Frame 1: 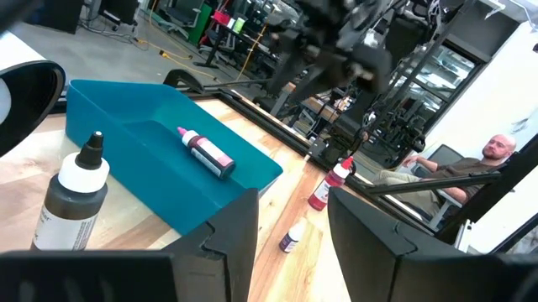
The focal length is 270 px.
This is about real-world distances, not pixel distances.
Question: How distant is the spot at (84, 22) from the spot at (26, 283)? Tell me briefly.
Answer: Somewhere around 13.5 feet.

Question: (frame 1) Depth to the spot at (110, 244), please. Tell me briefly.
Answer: Around 0.8 feet.

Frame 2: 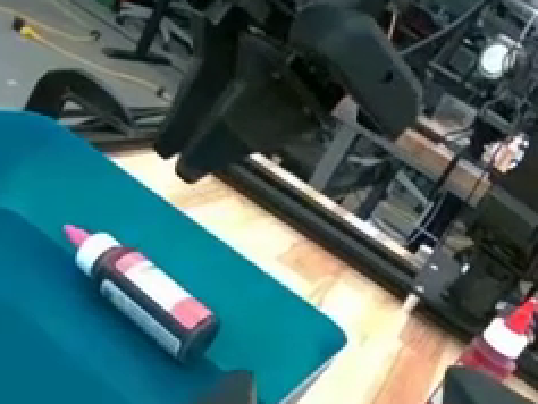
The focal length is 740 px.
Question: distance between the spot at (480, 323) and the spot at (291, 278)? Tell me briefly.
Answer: I'd say 0.7 feet.

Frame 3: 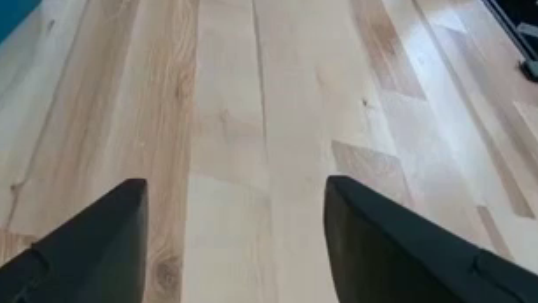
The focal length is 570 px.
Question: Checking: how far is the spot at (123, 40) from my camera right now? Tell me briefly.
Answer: The spot at (123, 40) sits about 1.1 feet away.

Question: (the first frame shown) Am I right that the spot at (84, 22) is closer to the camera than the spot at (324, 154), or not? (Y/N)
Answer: N

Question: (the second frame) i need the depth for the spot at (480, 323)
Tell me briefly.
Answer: 2.4 feet, roughly.

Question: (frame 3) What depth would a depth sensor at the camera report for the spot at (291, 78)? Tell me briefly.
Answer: Around 1.3 feet.

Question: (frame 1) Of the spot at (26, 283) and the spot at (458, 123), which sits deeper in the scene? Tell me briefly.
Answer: the spot at (458, 123)

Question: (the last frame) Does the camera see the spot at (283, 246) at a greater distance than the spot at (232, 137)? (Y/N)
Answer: N

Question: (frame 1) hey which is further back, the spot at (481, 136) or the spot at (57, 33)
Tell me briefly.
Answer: The spot at (481, 136) is further.

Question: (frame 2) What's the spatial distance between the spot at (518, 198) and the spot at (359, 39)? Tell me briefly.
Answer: I'd say 1.4 feet.

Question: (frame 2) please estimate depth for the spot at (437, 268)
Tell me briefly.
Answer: I'd estimate 2.6 feet.

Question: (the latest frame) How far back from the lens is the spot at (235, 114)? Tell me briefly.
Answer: Somewhere near 1.1 feet.

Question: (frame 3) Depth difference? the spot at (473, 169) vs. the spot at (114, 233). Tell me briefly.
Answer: Roughly 1.0 feet.

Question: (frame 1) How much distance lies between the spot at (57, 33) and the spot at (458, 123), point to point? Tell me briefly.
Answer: Approximately 15.7 feet.

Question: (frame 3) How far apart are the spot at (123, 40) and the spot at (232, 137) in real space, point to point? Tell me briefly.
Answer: Estimated: 0.3 feet.

